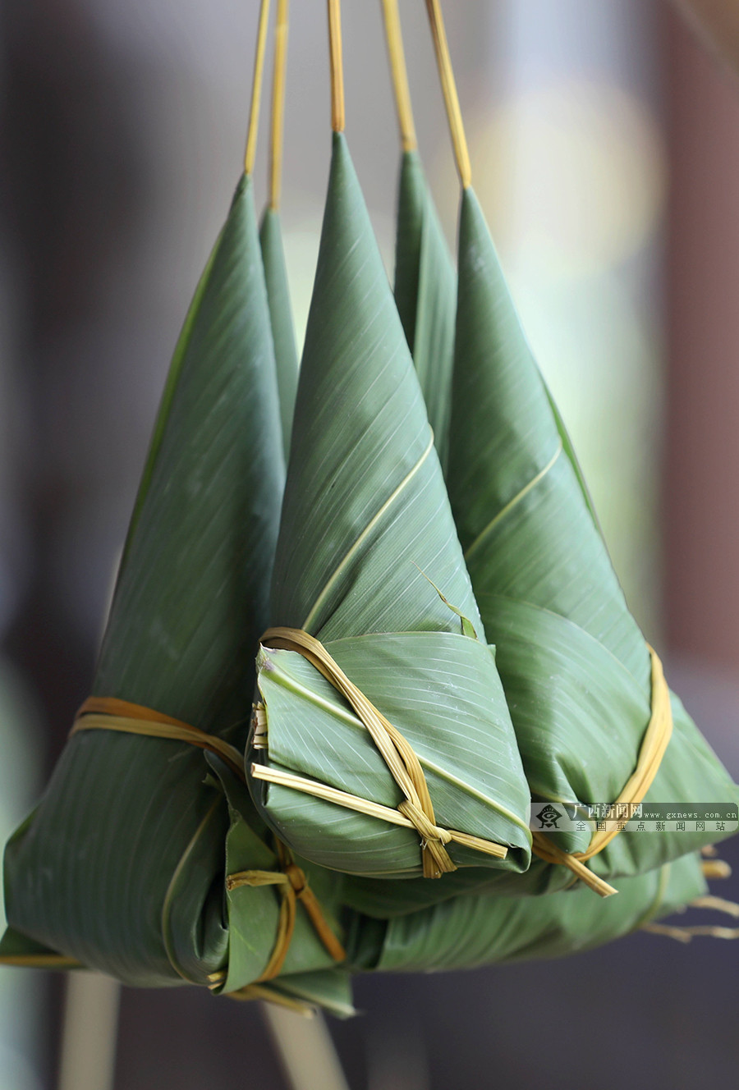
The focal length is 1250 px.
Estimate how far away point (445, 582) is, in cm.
27.3
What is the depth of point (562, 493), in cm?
30.1
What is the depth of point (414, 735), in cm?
25.5
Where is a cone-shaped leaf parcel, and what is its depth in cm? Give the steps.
Location: (378, 592)
Endpoints: (335, 135), (406, 876)
Span in pixels = √((406 - 335)² + (876 - 135)²) = 744 px
Real span ≈ 16.0 cm
Distance from the camera = focal length × real span / span in pixels = 1250 × 16.0 / 744 = 26.9 cm
